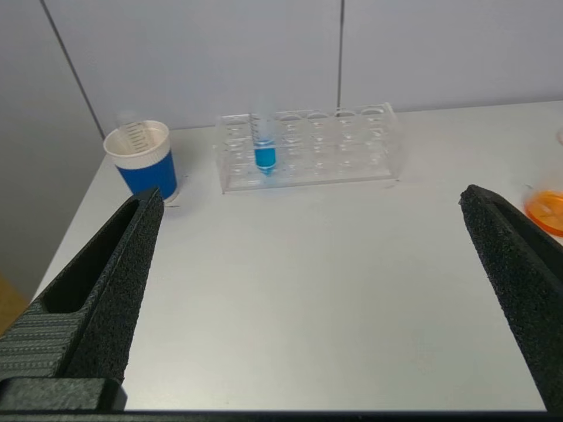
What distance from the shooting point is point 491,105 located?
25.66 inches

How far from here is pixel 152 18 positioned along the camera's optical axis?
1.730 ft

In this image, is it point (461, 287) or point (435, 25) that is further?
point (435, 25)

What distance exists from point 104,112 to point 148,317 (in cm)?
40.4

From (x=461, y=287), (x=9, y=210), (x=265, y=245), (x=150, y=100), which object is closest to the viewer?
(x=461, y=287)

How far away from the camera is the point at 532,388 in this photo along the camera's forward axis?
0.319 meters

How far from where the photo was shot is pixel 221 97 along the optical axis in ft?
2.021

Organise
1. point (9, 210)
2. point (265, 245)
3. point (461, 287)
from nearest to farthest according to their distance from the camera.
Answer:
point (461, 287)
point (265, 245)
point (9, 210)

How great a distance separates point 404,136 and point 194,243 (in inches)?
14.62

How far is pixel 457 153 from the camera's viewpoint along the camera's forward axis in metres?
0.564

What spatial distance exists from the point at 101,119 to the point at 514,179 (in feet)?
2.142

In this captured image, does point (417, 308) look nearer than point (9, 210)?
Yes

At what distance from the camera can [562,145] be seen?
1.828ft

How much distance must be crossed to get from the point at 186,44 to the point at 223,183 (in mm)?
216

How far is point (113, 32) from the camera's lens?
54.2 centimetres

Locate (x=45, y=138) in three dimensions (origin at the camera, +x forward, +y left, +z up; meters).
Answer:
(0.679, 0.427, 0.132)

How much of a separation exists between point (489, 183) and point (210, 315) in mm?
402

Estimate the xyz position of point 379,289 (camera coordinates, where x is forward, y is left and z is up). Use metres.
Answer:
(0.398, -0.103, -0.083)

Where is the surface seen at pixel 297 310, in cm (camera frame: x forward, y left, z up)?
(38.7, -1.6, -10.2)

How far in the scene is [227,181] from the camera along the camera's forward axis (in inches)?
21.27

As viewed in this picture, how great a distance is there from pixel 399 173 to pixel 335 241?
16.3 centimetres

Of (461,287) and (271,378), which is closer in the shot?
(271,378)

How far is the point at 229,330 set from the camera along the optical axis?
375 millimetres
